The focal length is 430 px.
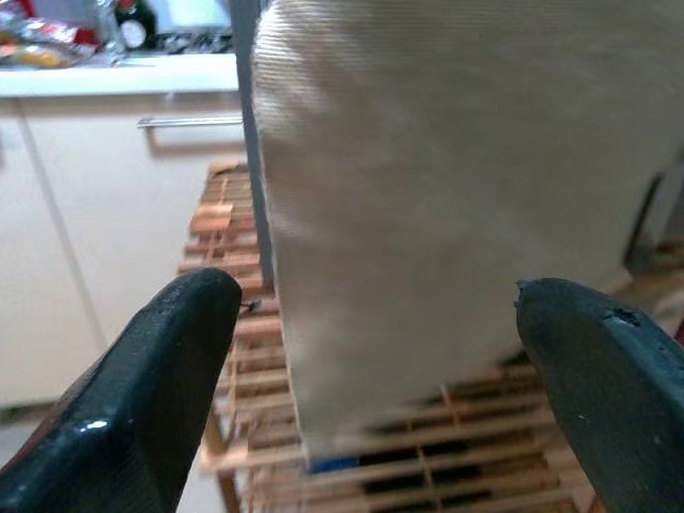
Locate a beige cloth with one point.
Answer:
(448, 191)

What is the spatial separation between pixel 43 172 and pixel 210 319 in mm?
903

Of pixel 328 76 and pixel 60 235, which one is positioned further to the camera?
pixel 60 235

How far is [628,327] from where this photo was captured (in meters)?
0.071

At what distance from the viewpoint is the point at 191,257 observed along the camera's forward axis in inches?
20.69

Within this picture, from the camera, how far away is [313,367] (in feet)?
0.794

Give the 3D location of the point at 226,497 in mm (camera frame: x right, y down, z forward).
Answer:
(-149, 317, 563)

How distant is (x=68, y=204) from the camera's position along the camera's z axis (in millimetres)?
836

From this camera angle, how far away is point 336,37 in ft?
0.508

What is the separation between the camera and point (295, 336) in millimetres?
227

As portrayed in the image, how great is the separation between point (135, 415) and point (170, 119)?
2.670 feet

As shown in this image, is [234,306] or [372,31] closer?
[234,306]

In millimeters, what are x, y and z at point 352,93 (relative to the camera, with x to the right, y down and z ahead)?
(4, -61, 165)

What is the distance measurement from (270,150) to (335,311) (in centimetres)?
9.2

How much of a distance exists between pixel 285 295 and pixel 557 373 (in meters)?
0.143

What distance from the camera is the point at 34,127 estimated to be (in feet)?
2.504

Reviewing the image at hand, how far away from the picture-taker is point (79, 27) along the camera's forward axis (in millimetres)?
987

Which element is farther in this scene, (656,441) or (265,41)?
(265,41)
